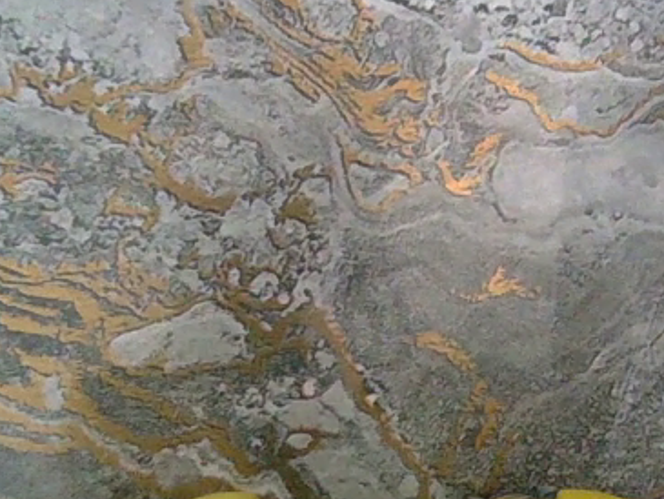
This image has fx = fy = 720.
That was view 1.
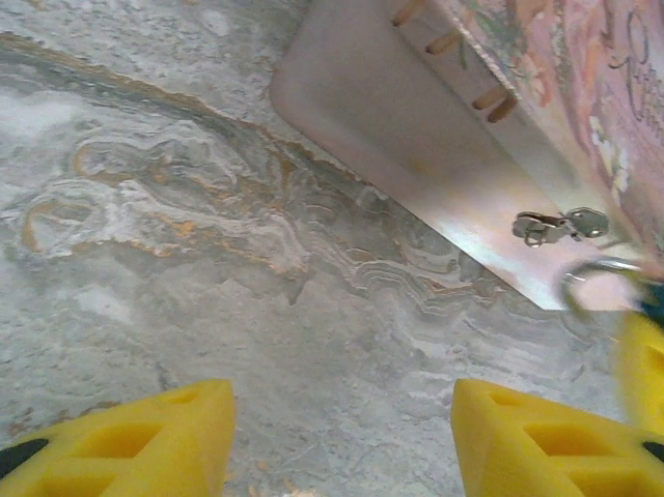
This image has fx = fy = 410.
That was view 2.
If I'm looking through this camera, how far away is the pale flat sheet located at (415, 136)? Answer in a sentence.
The camera sees the pale flat sheet located at (415, 136) at a depth of 15.3 cm.
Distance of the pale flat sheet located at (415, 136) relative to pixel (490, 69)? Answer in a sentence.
The distance separating pixel (490, 69) and the pale flat sheet located at (415, 136) is roughly 4.0 cm.
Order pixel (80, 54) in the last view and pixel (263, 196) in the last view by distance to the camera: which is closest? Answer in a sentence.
Comparing how far pixel (80, 54) in the last view and pixel (263, 196) in the last view are from the camera, the nearer is pixel (80, 54) in the last view.
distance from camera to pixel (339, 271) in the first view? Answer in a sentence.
The depth of pixel (339, 271) in the first view is 9.4 cm.
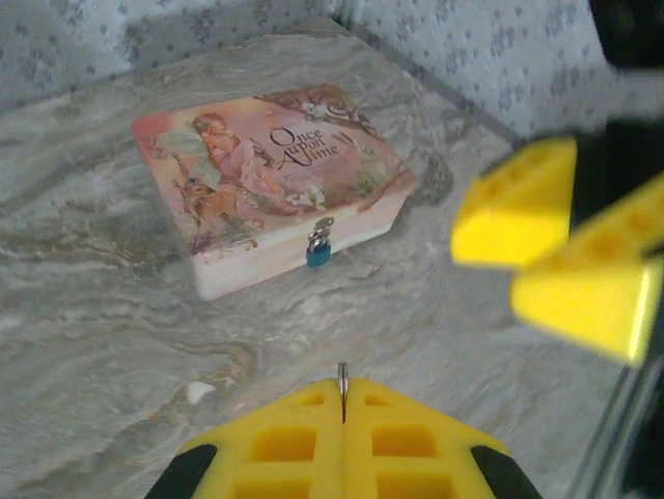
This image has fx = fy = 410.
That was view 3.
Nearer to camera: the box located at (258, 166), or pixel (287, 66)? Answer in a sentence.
Between the box located at (258, 166) and pixel (287, 66), the one more in the foreground is the box located at (258, 166).
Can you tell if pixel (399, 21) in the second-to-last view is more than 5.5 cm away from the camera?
yes
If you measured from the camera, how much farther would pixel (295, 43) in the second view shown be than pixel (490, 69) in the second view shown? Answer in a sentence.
Along the viewing axis, pixel (295, 43) in the second view shown lies beyond pixel (490, 69) in the second view shown by 4.5 cm.
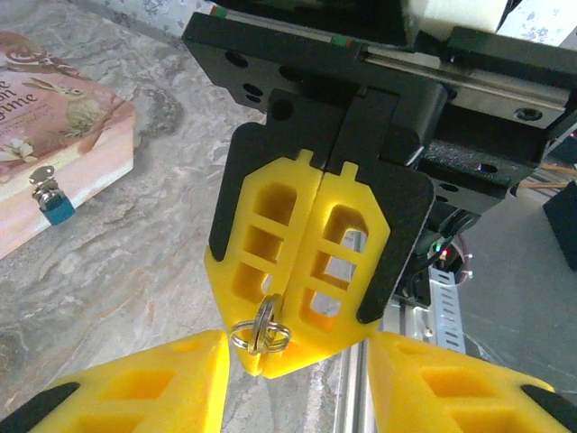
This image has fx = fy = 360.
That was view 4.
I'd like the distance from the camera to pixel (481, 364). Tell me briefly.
The range from the camera to pixel (481, 364) is 7.1 cm.
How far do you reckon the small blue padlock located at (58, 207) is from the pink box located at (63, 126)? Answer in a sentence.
The distance separating the small blue padlock located at (58, 207) and the pink box located at (63, 126) is roughly 7.6 cm.
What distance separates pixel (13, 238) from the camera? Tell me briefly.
The z-distance from the camera to pixel (13, 238) is 31.7 cm.
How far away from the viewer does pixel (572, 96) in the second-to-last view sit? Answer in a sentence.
In camera coordinates, pixel (572, 96) in the second-to-last view has a depth of 61.9 cm.
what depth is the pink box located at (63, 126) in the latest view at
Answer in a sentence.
The range from the camera to the pink box located at (63, 126) in the latest view is 32.8 cm.
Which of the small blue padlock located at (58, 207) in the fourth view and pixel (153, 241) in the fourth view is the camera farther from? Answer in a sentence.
Looking at the small blue padlock located at (58, 207) in the fourth view and pixel (153, 241) in the fourth view, the one further back is pixel (153, 241) in the fourth view.
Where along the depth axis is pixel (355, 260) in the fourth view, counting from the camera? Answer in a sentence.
Pixel (355, 260) in the fourth view appears at a camera distance of 8.6 cm.
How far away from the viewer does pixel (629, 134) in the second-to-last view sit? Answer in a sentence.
Relative to the camera, pixel (629, 134) in the second-to-last view sits at a depth of 15.7 cm.
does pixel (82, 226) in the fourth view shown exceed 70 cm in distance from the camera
no
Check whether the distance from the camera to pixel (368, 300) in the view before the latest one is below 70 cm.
yes
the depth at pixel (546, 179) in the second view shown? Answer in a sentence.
Measured from the camera, pixel (546, 179) in the second view shown is 14.9 cm away.
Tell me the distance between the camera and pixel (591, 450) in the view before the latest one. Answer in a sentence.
Pixel (591, 450) in the view before the latest one is at a depth of 39.2 cm.
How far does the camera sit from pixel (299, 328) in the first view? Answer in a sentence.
The z-distance from the camera to pixel (299, 328) in the first view is 9.4 cm.
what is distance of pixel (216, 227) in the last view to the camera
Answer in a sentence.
Measured from the camera, pixel (216, 227) in the last view is 9.6 cm away.
